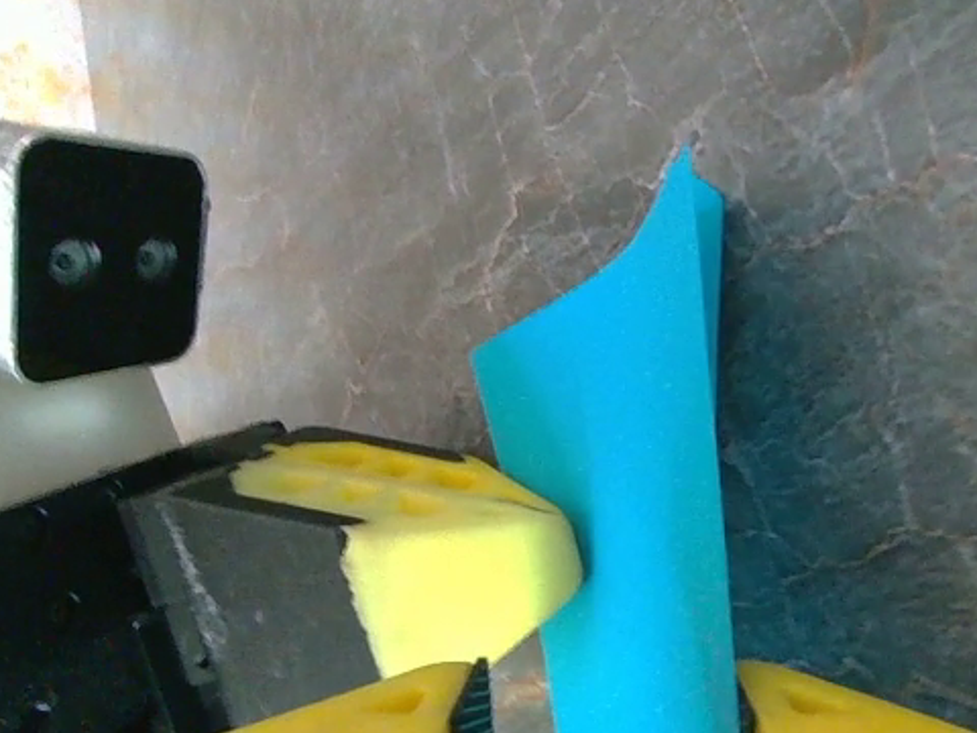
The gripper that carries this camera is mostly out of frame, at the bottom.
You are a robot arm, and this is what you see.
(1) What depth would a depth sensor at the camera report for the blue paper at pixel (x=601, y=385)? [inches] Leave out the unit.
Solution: 5.1
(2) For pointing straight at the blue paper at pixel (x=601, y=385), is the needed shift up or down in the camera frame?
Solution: up
